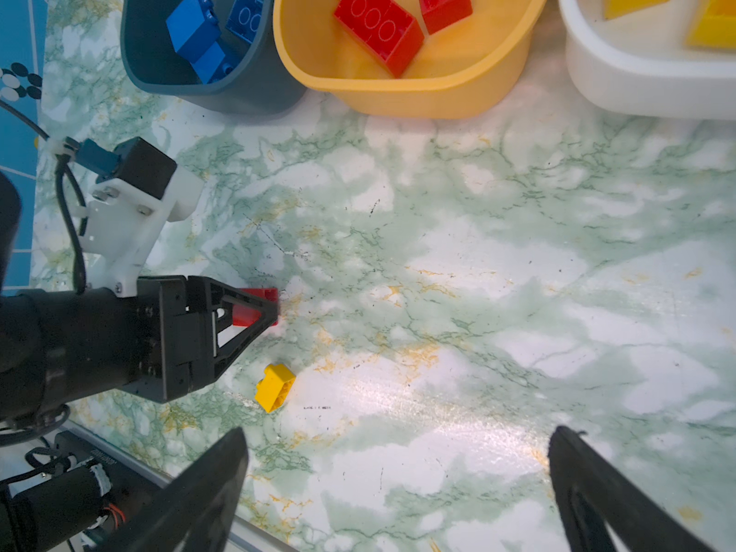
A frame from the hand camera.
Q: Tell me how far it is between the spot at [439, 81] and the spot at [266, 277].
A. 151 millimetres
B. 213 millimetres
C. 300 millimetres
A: B
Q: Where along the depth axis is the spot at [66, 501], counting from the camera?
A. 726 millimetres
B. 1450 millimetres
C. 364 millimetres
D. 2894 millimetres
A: C
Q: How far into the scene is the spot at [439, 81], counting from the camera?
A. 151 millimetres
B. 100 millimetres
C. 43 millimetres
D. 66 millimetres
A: A
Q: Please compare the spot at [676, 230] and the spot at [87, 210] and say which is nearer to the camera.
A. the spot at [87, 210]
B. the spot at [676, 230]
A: B
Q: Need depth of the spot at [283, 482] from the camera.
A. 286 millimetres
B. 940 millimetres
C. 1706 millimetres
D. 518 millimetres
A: A
